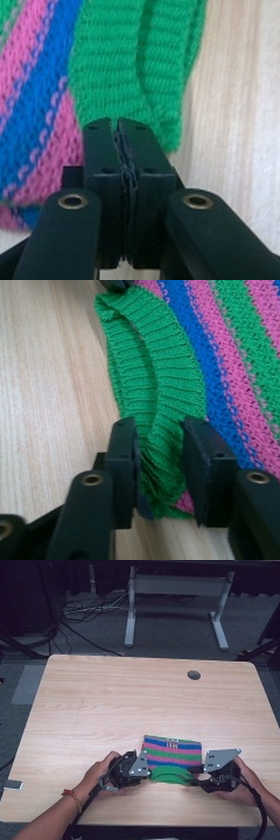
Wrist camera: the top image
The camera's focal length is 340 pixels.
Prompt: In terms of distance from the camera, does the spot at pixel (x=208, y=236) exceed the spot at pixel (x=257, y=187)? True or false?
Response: false

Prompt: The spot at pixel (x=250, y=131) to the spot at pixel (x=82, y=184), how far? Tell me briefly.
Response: Around 0.063 m.

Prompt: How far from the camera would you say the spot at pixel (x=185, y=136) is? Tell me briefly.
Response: I'd estimate 0.120 m.

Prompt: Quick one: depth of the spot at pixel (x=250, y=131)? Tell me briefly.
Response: Roughly 0.120 m.

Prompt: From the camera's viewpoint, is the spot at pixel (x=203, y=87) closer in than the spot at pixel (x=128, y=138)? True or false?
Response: false

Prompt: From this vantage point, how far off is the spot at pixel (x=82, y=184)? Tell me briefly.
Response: Its depth is about 0.084 m.

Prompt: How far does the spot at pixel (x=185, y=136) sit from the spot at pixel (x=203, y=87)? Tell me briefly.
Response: About 0.020 m.

